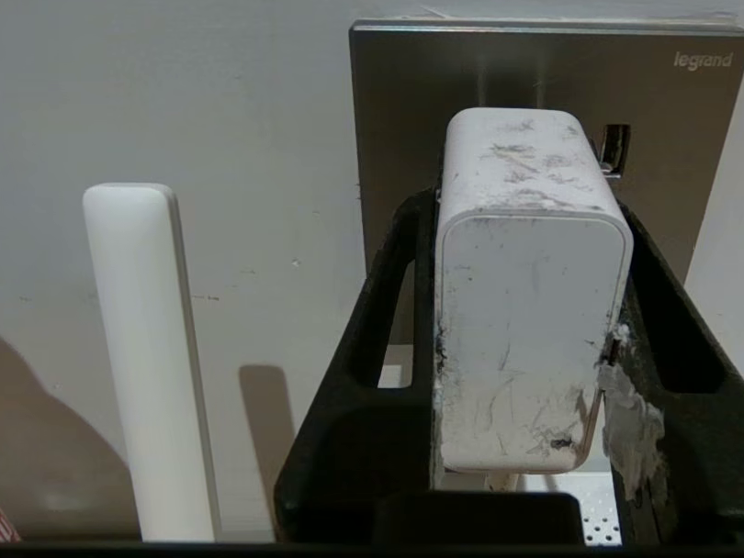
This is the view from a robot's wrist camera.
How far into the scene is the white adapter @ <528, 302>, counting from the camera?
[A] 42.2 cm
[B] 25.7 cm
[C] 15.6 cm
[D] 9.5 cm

D

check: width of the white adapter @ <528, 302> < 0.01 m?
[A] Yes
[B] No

B

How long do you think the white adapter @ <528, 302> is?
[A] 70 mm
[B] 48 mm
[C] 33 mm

A

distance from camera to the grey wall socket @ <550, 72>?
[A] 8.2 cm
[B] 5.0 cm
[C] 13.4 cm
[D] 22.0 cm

C

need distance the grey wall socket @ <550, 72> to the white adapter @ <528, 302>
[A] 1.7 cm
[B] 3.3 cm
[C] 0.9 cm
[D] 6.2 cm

D

